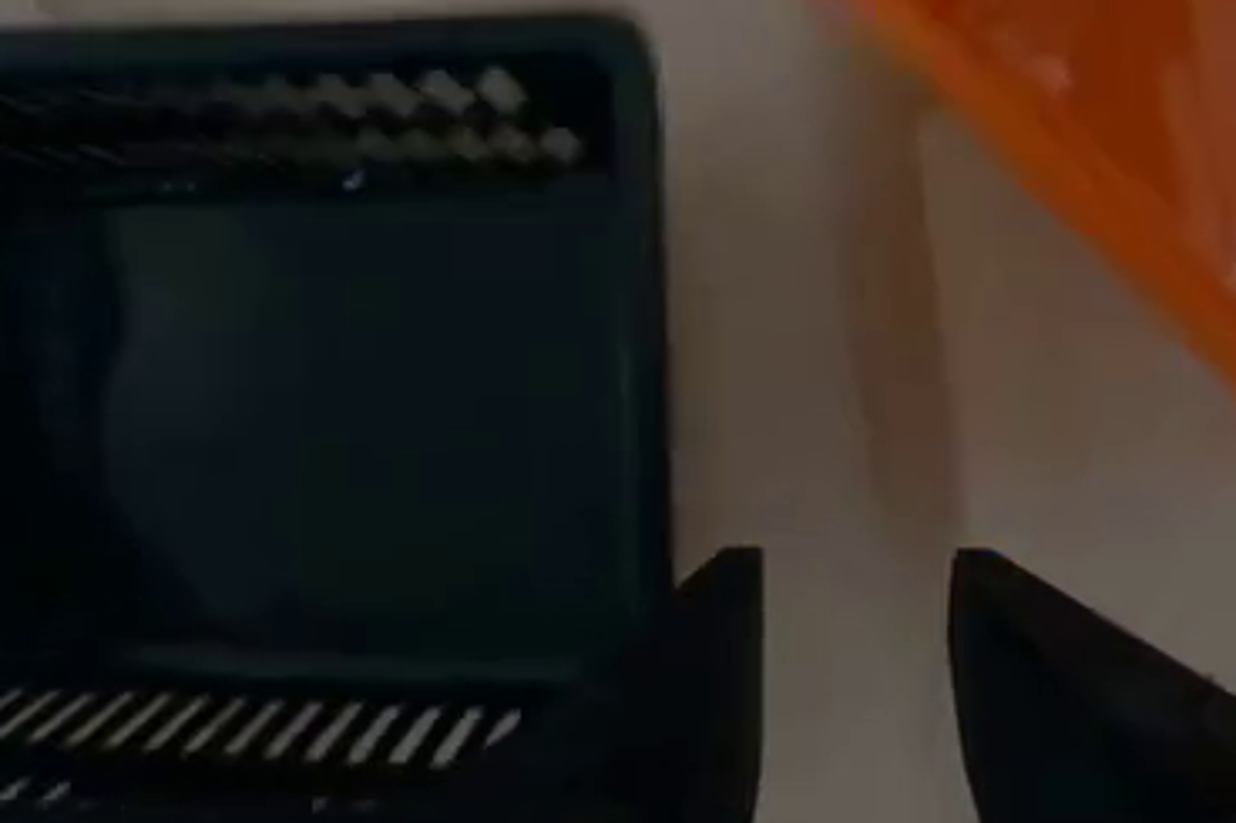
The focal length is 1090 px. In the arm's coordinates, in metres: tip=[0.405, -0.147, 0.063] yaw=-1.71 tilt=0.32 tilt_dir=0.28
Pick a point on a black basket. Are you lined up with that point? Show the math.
Black basket: pixel (199, 377)
Where the gripper would land: (897, 513)
Error right in the picture ≈ -0.119 m
Error up in the picture ≈ 0.024 m
Picture right, in the arm's axes = (cos(yaw), sin(yaw)) = (cos(-1.71), sin(-1.71)) = (-0.139, -0.990)
Picture up, in the arm's axes = (-sin(yaw), cos(yaw)) = (0.990, -0.139)
Move = error right * picture right + error up * picture up = -0.119 * (-0.139, -0.990) + 0.024 * (0.990, -0.139) = (0.040, 0.114) m
Goal = tip + move = (0.405, -0.147) + (0.040, 0.114) = (0.445, -0.033) m
Length of the move = sqrt(0.040^2 + 0.114^2) = 0.121 m
Lined up (within 0.02 m)? 0.121 >= 0.02, so no
